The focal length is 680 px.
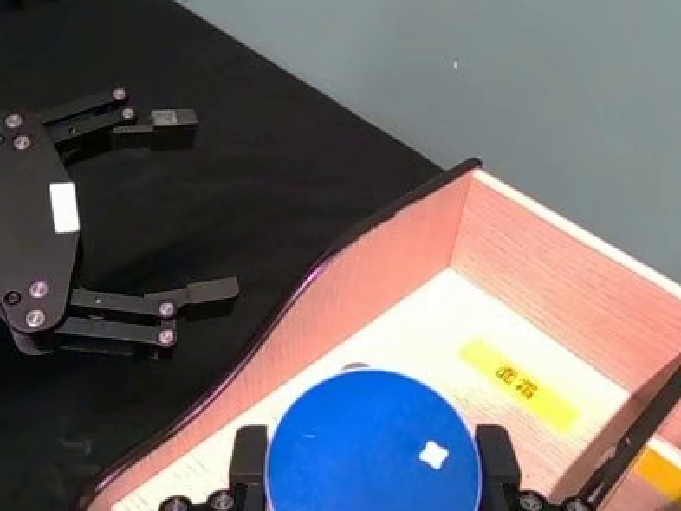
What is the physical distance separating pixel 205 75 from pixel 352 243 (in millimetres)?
398

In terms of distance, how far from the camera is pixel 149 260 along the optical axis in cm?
41.7

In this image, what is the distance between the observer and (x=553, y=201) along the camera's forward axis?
0.456 metres

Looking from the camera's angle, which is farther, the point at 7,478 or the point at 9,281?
the point at 7,478

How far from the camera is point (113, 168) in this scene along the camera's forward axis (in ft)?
1.574

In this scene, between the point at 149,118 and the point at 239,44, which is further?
the point at 239,44

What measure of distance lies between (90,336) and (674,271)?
1.117 feet

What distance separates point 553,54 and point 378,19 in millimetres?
148

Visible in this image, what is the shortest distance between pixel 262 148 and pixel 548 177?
0.683 ft

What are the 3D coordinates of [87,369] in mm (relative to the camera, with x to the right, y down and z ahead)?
(-131, 59, 354)

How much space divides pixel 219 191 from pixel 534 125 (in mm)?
216

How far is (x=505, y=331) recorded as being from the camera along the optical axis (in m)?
0.283

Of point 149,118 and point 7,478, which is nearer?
point 149,118

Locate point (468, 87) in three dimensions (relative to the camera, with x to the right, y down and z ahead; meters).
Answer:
(0.088, -0.116, 0.467)

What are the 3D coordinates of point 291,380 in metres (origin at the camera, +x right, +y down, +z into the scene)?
(-0.018, 0.047, 0.257)

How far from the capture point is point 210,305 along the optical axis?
0.243 meters

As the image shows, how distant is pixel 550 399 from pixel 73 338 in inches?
6.83

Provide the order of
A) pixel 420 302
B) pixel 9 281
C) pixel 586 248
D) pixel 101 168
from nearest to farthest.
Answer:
pixel 9 281
pixel 586 248
pixel 420 302
pixel 101 168

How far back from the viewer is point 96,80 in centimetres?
56.5

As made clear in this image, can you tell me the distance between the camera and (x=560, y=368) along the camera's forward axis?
10.66 inches

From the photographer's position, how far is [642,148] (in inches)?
15.44

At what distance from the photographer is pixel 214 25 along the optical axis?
2.152 feet

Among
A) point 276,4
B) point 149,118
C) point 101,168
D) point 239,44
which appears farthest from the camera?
point 239,44
